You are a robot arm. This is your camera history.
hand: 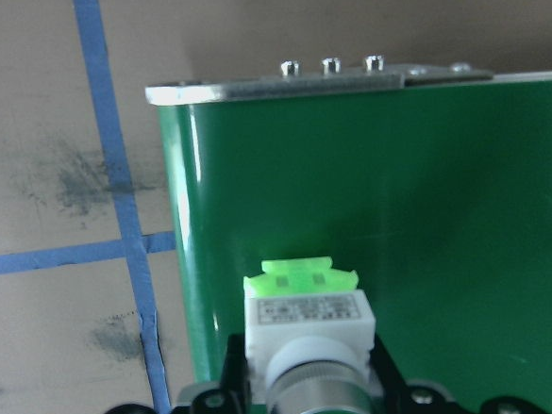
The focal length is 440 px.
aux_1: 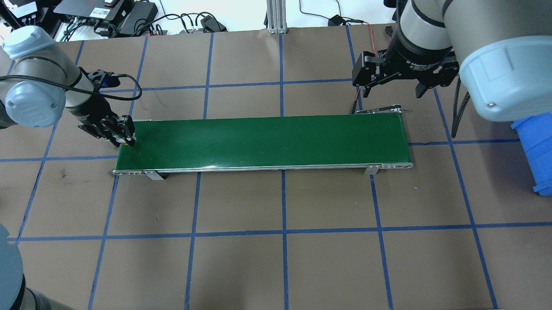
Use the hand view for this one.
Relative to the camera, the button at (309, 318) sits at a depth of 0.128 m.
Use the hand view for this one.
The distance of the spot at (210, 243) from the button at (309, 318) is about 0.045 m.
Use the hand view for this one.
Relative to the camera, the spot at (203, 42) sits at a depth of 0.195 m.
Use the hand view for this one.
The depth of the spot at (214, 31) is 0.194 m.
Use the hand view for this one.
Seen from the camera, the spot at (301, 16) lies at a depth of 0.197 m.
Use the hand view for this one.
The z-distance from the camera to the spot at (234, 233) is 0.153 m.
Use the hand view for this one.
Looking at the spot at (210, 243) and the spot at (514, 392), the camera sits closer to the spot at (210, 243).
